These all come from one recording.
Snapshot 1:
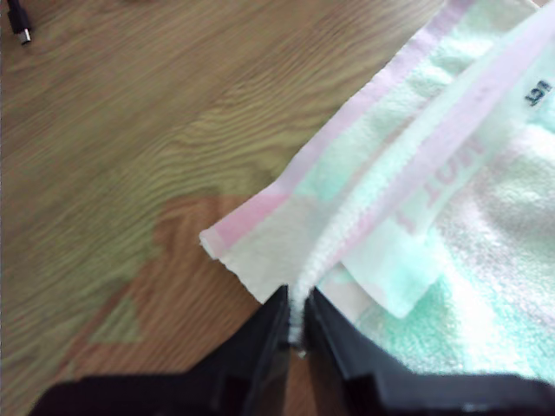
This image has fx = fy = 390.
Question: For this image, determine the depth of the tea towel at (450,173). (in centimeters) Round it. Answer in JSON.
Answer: {"estimate_cm": 19}

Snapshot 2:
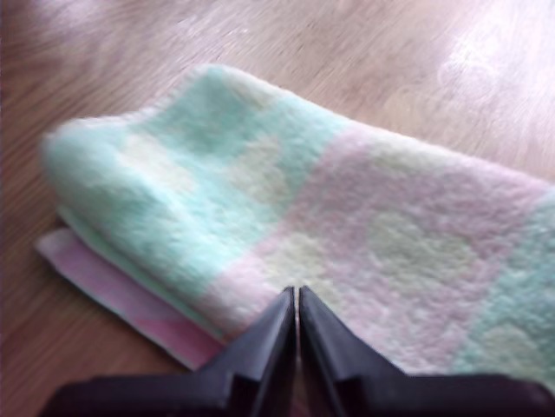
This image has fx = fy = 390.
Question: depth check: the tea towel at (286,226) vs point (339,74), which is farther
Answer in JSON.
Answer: {"estimate": "point (339,74)"}

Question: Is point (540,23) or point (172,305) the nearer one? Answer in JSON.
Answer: {"estimate": "point (172,305)"}

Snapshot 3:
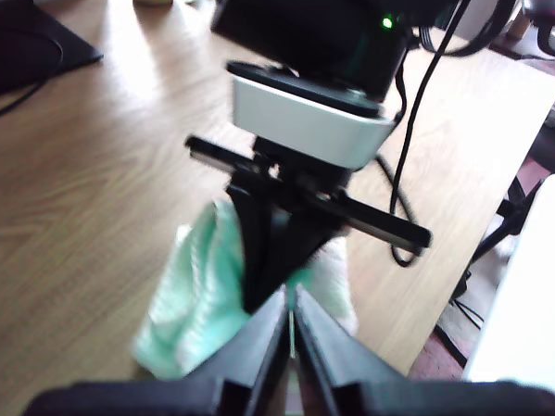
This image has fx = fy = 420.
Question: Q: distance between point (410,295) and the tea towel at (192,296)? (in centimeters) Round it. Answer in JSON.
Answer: {"estimate_cm": 16}

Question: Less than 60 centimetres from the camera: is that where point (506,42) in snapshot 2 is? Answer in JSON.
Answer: {"estimate": true}

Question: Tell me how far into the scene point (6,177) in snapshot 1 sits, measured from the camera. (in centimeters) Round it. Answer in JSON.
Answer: {"estimate_cm": 22}

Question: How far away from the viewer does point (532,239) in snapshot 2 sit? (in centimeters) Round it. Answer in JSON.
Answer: {"estimate_cm": 15}

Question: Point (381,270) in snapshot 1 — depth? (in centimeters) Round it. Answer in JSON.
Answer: {"estimate_cm": 18}

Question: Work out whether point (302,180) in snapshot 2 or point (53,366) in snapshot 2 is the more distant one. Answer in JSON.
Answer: {"estimate": "point (302,180) in snapshot 2"}

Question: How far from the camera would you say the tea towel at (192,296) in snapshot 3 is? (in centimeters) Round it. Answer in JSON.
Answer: {"estimate_cm": 28}

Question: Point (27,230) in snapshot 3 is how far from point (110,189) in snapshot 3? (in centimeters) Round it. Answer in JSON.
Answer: {"estimate_cm": 7}

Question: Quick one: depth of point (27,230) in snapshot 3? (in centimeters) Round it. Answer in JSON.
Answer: {"estimate_cm": 31}

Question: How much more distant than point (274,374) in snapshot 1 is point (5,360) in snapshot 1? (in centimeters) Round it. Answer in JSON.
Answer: {"estimate_cm": 9}

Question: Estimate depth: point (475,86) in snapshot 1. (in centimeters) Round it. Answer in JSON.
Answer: {"estimate_cm": 21}

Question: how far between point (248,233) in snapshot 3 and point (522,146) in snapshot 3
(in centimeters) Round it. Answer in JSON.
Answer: {"estimate_cm": 37}

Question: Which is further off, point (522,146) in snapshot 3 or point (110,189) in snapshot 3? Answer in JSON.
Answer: {"estimate": "point (522,146) in snapshot 3"}

